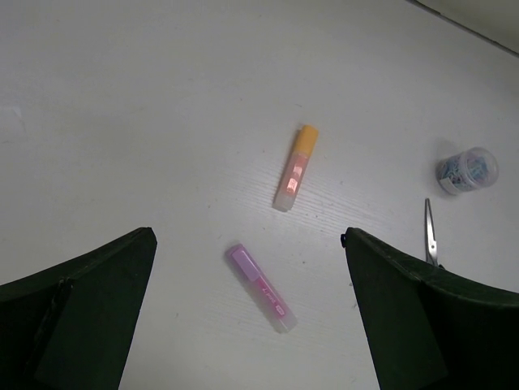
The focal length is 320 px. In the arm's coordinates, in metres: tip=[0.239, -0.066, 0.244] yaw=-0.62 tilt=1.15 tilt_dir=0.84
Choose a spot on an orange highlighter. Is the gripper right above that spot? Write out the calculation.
Orange highlighter: at (295, 166)
Spot straight below the gripper: (208, 261)
Gap right in the picture ≈ 0.105 m
Gap up in the picture ≈ 0.119 m
Picture right, in the arm's axes = (cos(yaw), sin(yaw)) = (cos(-0.62), sin(-0.62)) = (0.814, -0.581)
Picture up, in the arm's axes = (-sin(yaw), cos(yaw)) = (0.581, 0.814)
Move = gap right * picture right + gap up * picture up = 0.105 * (0.814, -0.581) + 0.119 * (0.581, 0.814) = (0.155, 0.036) m
Goal = tip + move = (0.239, -0.066) + (0.155, 0.036) = (0.394, -0.030) m
Distance to move = sqrt(0.155^2 + 0.036^2) = 0.159 m
Lined up (within 0.02 m)? 0.159 >= 0.02, so no
